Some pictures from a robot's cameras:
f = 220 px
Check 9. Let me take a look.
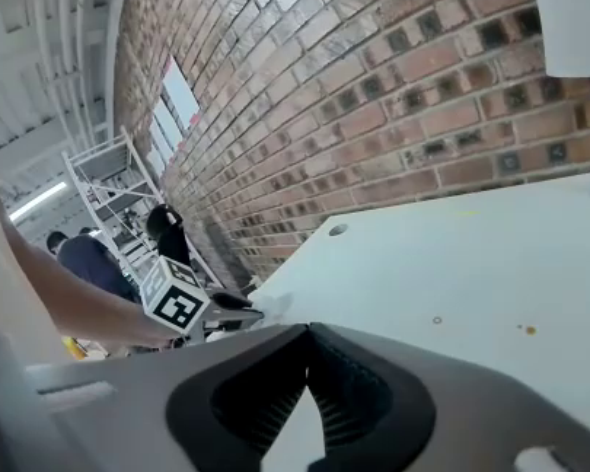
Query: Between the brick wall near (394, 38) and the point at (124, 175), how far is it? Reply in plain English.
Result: From the point at (124, 175) to the brick wall near (394, 38) it is 305.3 cm.
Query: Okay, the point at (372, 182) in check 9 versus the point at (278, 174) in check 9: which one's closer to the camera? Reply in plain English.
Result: Comparing the point at (372, 182) in check 9 with the point at (278, 174) in check 9, the nearer to the camera is the point at (372, 182) in check 9.
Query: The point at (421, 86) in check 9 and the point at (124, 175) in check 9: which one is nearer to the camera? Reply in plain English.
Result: In the comparison between the point at (421, 86) in check 9 and the point at (124, 175) in check 9, the closer to the camera is the point at (421, 86) in check 9.
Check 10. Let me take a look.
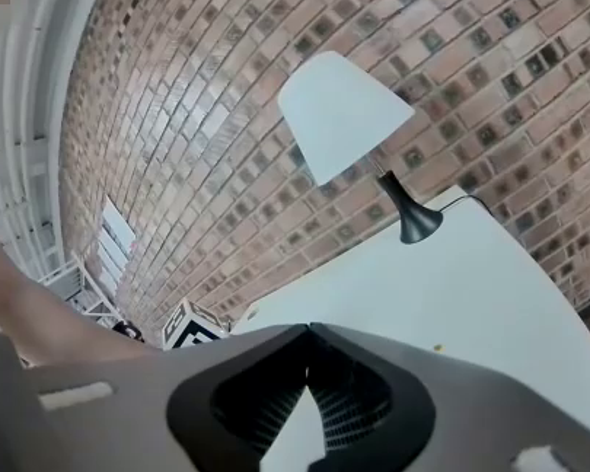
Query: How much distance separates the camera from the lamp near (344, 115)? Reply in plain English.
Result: The camera depth at the lamp near (344, 115) is 27.5 cm.
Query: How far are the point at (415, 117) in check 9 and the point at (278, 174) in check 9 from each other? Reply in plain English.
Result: The direct distance between the point at (415, 117) in check 9 and the point at (278, 174) in check 9 works out to 48.2 cm.
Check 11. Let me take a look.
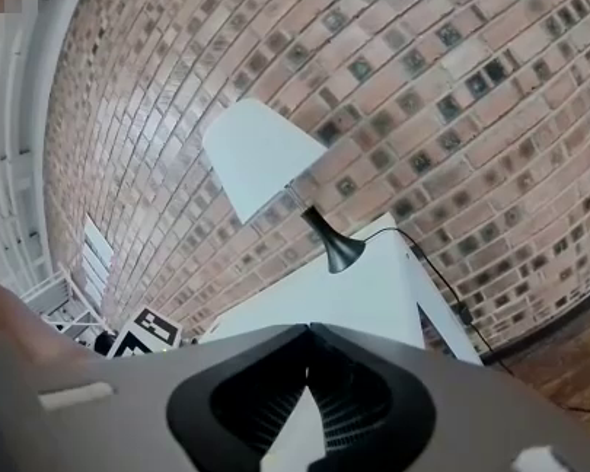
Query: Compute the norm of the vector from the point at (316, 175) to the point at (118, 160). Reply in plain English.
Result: The 3D distance between the point at (316, 175) and the point at (118, 160) comes to 80.9 cm.
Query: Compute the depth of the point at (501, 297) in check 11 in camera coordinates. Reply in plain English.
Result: Measured from the camera, the point at (501, 297) in check 11 is 47.3 cm away.
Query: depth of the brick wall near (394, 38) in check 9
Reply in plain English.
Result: The estimated depth of the brick wall near (394, 38) in check 9 from the camera is 30.3 cm.
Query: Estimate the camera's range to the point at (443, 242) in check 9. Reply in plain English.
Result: The photo places the point at (443, 242) in check 9 at a depth of 32.0 cm.
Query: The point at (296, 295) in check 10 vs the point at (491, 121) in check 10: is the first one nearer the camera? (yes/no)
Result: no
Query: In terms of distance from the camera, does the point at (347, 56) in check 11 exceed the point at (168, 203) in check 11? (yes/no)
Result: no
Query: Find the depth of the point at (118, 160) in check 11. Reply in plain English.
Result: Measured from the camera, the point at (118, 160) in check 11 is 72.0 cm away.
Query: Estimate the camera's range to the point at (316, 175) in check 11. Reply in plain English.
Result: From where the picture was taken, the point at (316, 175) in check 11 is about 50.6 cm away.
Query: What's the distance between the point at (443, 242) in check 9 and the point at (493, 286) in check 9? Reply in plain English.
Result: Measured point to point, the point at (443, 242) in check 9 and the point at (493, 286) in check 9 are 12.6 cm apart.
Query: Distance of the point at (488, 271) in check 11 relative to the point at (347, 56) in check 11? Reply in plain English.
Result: The estimated distance from the point at (488, 271) in check 11 to the point at (347, 56) in check 11 is 63.4 cm.
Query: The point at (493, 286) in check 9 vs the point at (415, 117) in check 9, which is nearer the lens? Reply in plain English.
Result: Between the point at (493, 286) in check 9 and the point at (415, 117) in check 9, the one more in the foreground is the point at (493, 286) in check 9.
